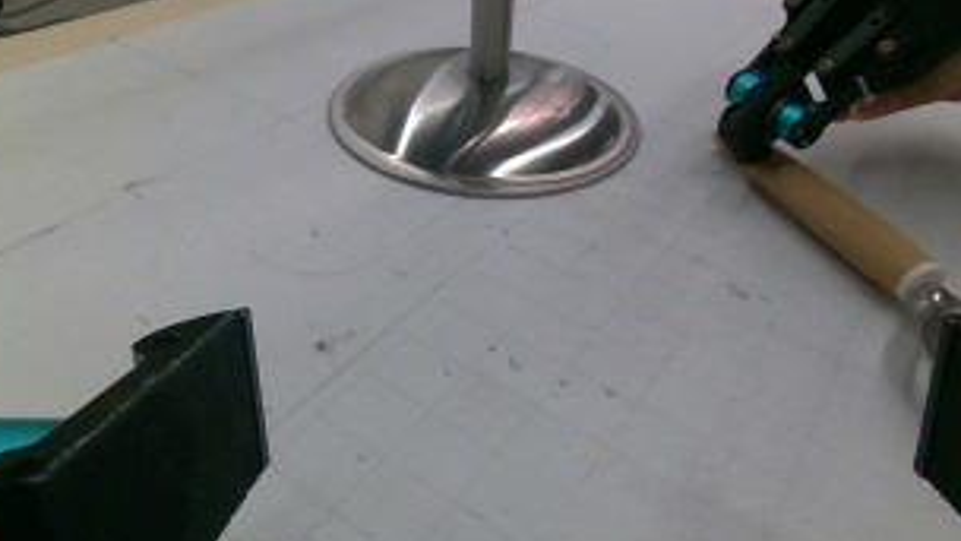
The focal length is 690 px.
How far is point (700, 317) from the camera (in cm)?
24.0
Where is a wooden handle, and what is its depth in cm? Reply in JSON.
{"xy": [848, 229], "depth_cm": 26.5}
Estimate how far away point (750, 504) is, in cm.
18.6
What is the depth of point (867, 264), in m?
0.258
